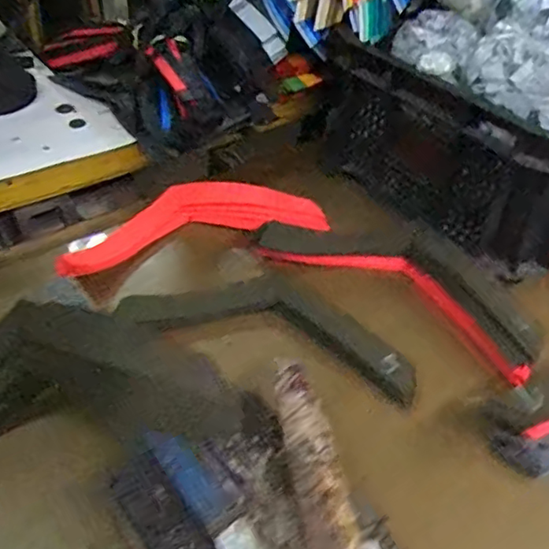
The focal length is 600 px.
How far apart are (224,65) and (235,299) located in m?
0.365

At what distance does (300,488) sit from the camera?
1.426 feet

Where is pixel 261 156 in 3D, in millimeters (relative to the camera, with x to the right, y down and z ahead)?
(-19, -175, 892)

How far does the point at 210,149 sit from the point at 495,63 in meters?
0.411

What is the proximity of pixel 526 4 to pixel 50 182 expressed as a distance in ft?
1.964

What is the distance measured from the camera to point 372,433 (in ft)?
1.865

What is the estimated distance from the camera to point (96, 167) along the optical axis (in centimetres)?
81.0

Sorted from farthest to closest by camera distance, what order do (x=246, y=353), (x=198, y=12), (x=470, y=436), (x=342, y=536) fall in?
(x=198, y=12), (x=246, y=353), (x=470, y=436), (x=342, y=536)

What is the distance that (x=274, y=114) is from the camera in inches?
34.64

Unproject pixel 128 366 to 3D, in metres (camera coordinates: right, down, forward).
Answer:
(-0.130, 0.082, 0.537)

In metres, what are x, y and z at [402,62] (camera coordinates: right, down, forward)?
(0.143, -0.237, 0.673)

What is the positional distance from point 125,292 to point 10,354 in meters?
0.175

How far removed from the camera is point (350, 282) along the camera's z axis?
709mm

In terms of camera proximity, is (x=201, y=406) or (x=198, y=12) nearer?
(x=201, y=406)

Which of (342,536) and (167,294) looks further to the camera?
(167,294)

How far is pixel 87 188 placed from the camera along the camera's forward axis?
0.824 meters

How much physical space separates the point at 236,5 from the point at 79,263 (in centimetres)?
41.1

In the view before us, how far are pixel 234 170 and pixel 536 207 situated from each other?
0.429 meters

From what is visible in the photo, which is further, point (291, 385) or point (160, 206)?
point (160, 206)

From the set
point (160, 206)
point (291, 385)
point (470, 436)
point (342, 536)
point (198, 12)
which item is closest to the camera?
point (342, 536)

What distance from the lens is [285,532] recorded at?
0.441 meters

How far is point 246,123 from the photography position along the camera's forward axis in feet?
2.851

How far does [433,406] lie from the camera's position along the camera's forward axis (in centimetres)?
58.0
